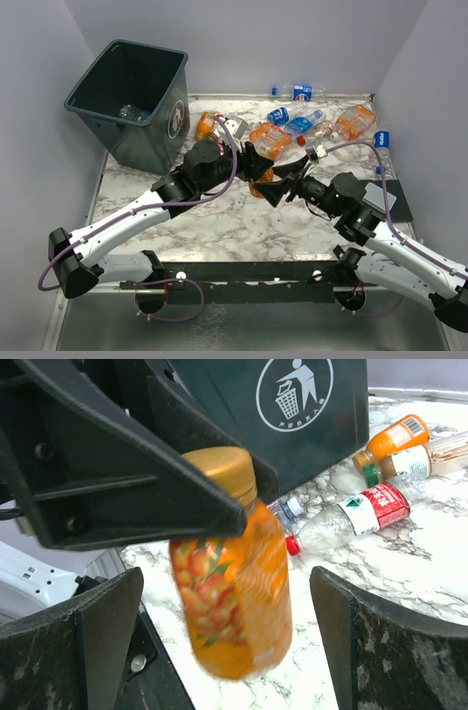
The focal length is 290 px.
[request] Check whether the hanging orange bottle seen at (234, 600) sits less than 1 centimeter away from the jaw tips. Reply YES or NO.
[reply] NO
